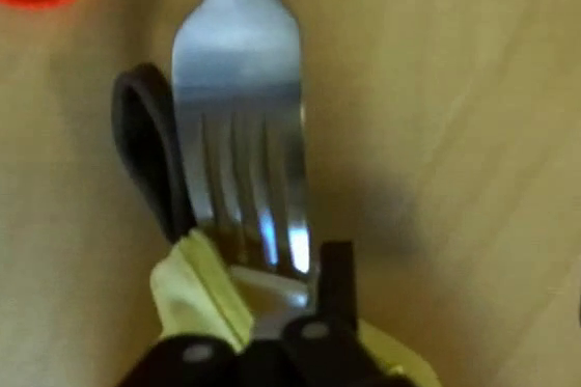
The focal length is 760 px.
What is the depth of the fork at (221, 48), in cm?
15.6
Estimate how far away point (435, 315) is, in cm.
20.2
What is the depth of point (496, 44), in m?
0.193
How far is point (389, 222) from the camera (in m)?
0.195
